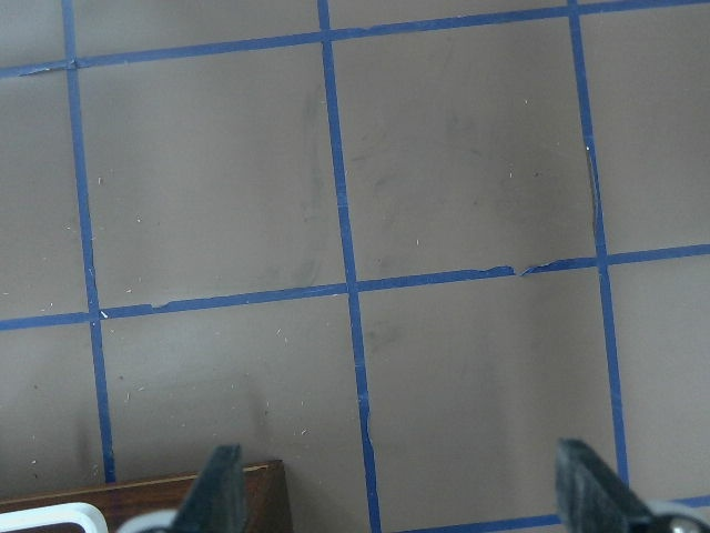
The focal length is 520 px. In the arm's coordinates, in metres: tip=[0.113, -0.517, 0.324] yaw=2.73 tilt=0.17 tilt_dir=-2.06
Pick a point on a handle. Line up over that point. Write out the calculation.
Handle: pixel (84, 515)
Going straight down, the gripper lands at: (370, 353)
Offset right in the image ≈ -0.201 m
Offset up in the image ≈ -0.093 m
Image right, in the arm's axes = (cos(yaw), sin(yaw)) = (cos(2.73), sin(2.73)) = (-0.916, 0.400)
Image up, in the arm's axes = (-sin(yaw), cos(yaw)) = (-0.400, -0.916)
Move = offset right * image right + offset up * image up = -0.201 * (-0.916, 0.400) + (-0.093) * (-0.400, -0.916) = (0.221, 0.005) m
New position = tip + move = (0.113, -0.517) + (0.221, 0.005) = (0.334, -0.512) m
Distance to move = sqrt(0.221^2 + 0.005^2) = 0.221 m
Lined up before moving (within 0.02 m)? 0.221 >= 0.02, so no
